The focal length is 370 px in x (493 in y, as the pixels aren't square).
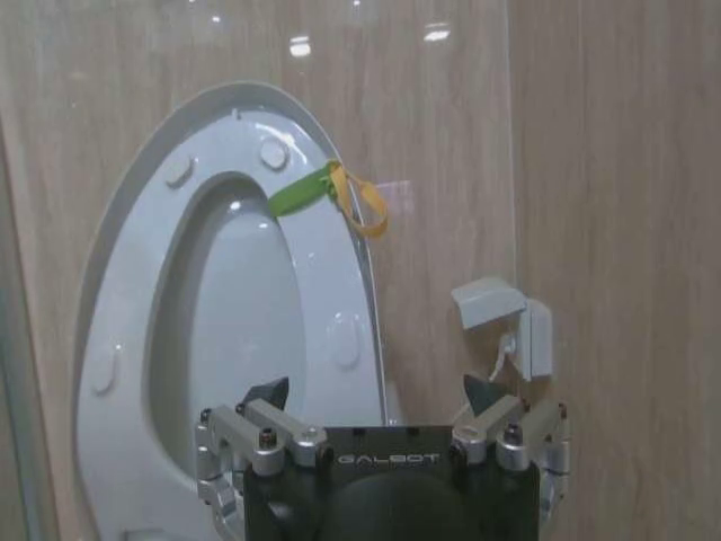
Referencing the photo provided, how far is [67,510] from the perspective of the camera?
2.533 ft

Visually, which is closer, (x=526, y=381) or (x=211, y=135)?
(x=211, y=135)

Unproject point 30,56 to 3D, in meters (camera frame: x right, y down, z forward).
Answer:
(-0.699, -0.342, 0.761)

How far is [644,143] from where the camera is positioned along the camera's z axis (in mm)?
425

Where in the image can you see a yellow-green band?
(300, 194)

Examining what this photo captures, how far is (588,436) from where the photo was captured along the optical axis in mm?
566

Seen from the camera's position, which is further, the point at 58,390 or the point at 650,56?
the point at 58,390

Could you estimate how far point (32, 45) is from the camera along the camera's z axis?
2.491ft

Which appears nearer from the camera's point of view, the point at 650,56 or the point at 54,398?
the point at 650,56

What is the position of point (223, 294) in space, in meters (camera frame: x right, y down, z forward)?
(-0.191, 0.020, 0.494)

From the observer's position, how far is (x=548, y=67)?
64.8 cm

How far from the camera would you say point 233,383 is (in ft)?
1.586

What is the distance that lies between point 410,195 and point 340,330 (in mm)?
399

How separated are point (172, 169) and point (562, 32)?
62.3 centimetres

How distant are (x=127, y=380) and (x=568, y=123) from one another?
2.272ft

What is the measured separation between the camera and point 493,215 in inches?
27.84

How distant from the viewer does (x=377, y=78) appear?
0.723 meters

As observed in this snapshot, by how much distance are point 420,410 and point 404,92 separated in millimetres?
472
